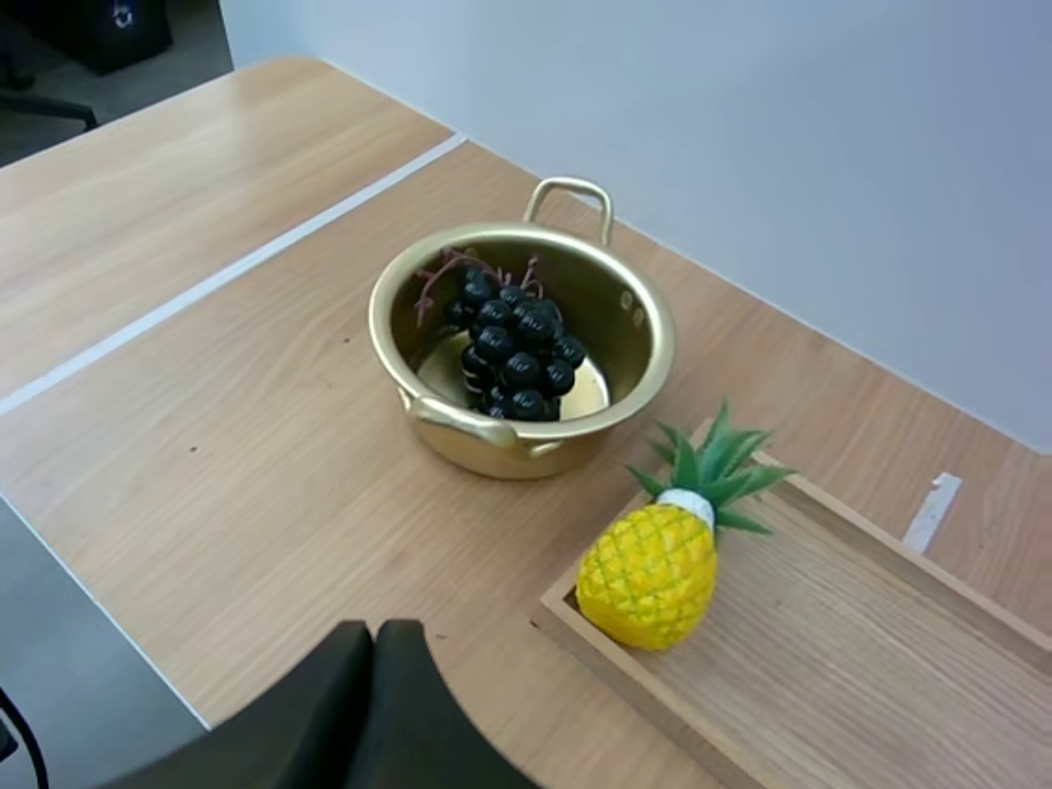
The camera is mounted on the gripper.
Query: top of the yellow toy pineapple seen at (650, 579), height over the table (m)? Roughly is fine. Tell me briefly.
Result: It reaches 0.07 m.
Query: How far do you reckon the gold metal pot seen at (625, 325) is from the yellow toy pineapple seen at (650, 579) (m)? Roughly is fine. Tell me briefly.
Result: Roughly 0.18 m in a straight line.
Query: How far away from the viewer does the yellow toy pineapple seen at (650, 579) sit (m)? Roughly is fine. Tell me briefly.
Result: 0.31 m from the camera.
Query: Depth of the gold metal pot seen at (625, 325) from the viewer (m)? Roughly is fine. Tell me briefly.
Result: Somewhere near 0.43 m.
